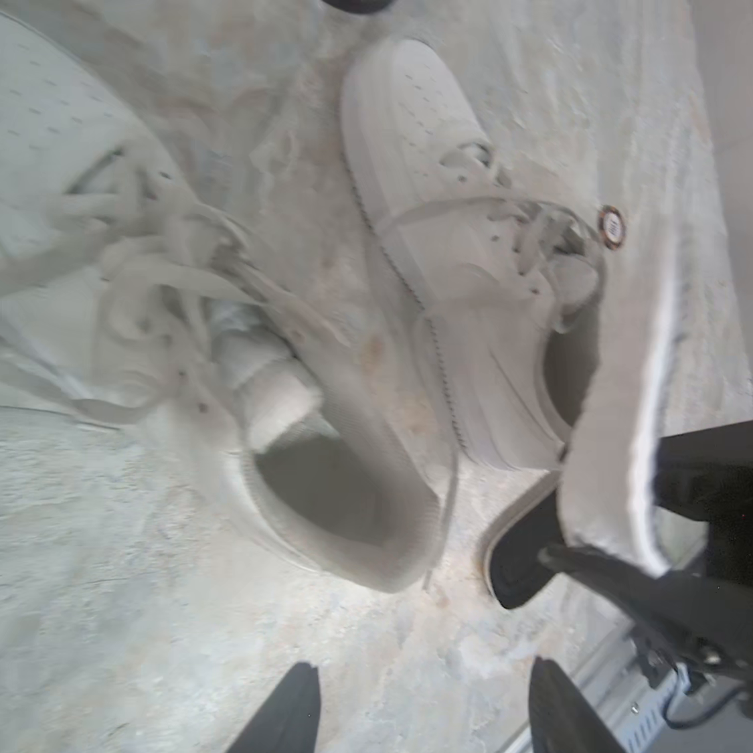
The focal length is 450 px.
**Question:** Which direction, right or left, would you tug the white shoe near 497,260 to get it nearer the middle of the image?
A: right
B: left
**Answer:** B

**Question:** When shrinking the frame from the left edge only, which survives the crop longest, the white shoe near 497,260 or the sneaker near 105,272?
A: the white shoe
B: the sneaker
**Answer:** A

